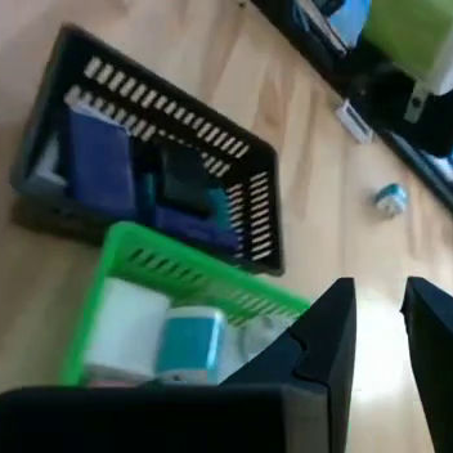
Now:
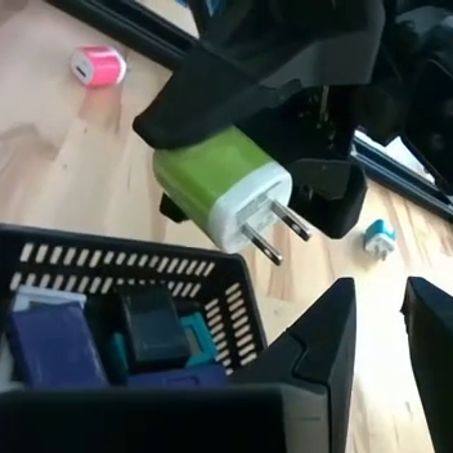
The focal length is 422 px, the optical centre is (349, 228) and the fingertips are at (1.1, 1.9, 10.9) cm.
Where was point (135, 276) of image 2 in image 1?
[177, 132]
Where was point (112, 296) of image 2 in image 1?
[151, 145]
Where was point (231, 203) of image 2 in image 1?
out of view
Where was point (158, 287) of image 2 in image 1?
[193, 153]
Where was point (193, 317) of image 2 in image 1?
[216, 190]
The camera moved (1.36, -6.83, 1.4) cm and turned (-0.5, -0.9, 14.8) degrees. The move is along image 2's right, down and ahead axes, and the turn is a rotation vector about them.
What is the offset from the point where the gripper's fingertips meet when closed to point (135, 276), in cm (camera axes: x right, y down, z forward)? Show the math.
In image 1: (177, 132)
Lens distortion: small
Corrected for the turn = (177, 132) rotated by (0.5, 0.9, -14.8) degrees = (165, 175)
Disparity in y = 175 - 276 = -101 px
Pixels from centre = 175 - 228 = -53 px
Depth = (focal length * move down - pixels from centre * move ahead) / disparity = (422 * (-6.83) - (-53) * 1.4) / (-101) = (-2882.26 - (-74.2)) / (-101) = -2808.06 / (-101) = 27.8 cm
Right of the camera = (x - centre x) * depth / focal length = (135 - 349) * 27.8 / 422 = -14.1 cm
Down from the camera = (y - centre y) * depth / focal length = (276 - 228) * 27.8 / 422 = 3.2 cm
From the fingertips = (right, down, depth) - fingertips = (-14.1, 3.2, 27.8) - (1.1, 1.9, 10.9) = (-15.2, 1.3, 16.9) cm
If I closed now, would that point be between the fingertips? no
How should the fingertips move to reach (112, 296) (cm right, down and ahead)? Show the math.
In image 1: (151, 145)
Lens distortion: small
Corrected for the turn = (151, 145) rotated by (0.5, 0.9, -14.8) degrees = (144, 194)
Disparity in y = 194 - 296 = -102 px
Pixels from centre = 194 - 228 = -34 px
Depth = (focal length * move down - pixels from centre * move ahead) / disparity = (422 * (-6.83) - (-34) * 1.4) / (-102) = (-2882.26 - (-47.6)) / (-102) = -2834.66 / (-102) = 27.8 cm
Right of the camera = (x - centre x) * depth / focal length = (112 - 349) * 27.8 / 422 = -15.6 cm
Down from the camera = (y - centre y) * depth / focal length = (296 - 228) * 27.8 / 422 = 4.5 cm
From the fingertips = (right, down, depth) - fingertips = (-15.6, 4.5, 27.8) - (1.1, 1.9, 10.9) = (-16.7, 2.6, 16.9) cm
If I closed now, would that point be between the fingertips? no
